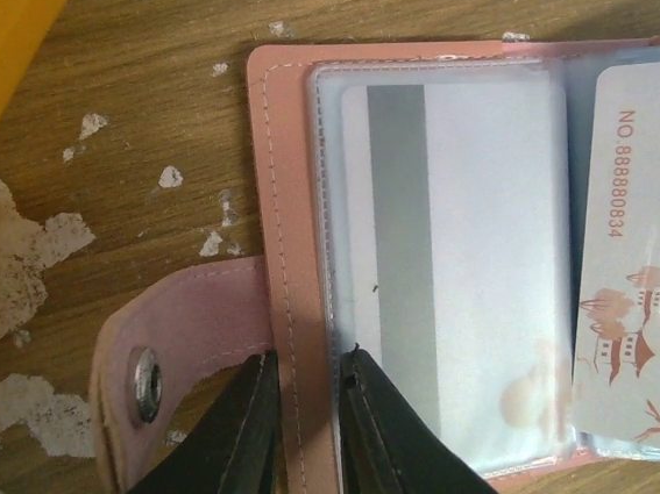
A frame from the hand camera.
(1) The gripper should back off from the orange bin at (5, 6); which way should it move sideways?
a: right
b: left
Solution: a
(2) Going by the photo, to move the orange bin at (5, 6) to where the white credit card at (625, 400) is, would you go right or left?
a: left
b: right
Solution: b
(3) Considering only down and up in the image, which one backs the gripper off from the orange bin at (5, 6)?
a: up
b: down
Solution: b
